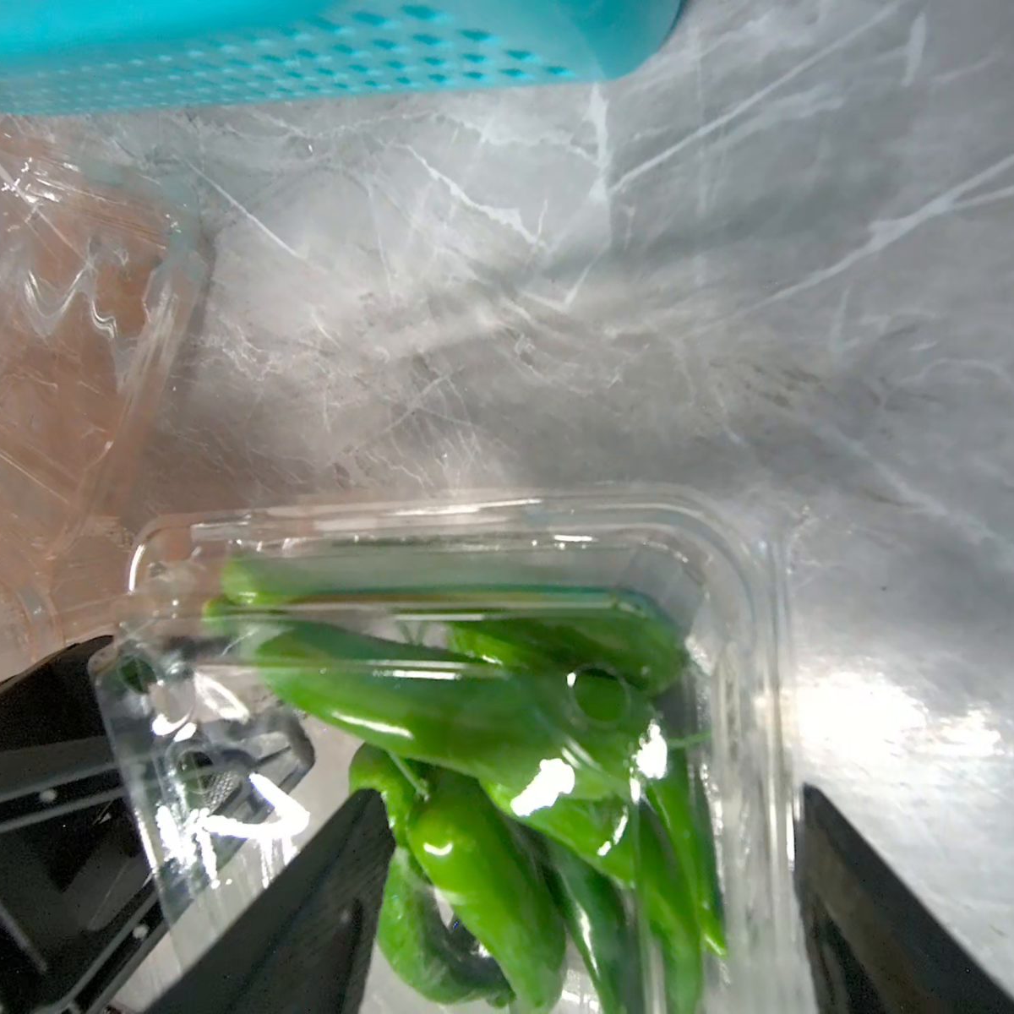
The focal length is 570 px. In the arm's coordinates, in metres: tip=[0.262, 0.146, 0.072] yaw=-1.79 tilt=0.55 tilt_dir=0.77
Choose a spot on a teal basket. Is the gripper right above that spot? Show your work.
Teal basket: at (470, 36)
Where the gripper would land: (698, 664)
Gap right in the picture ≈ -0.032 m
Gap up in the picture ≈ 0.123 m
Picture right, in the arm's axes = (cos(yaw), sin(yaw)) = (cos(-1.79), sin(-1.79)) = (-0.217, -0.976)
Picture up, in the arm's axes = (-sin(yaw), cos(yaw)) = (0.976, -0.217)
Move = gap right * picture right + gap up * picture up = -0.032 * (-0.217, -0.976) + 0.123 * (0.976, -0.217) = (0.127, 0.005) m
Goal = tip + move = (0.262, 0.146) + (0.127, 0.005) = (0.389, 0.151) m
Distance to move = sqrt(0.127^2 + 0.005^2) = 0.127 m
Lined up (within 0.02 m)? 0.127 >= 0.02, so no
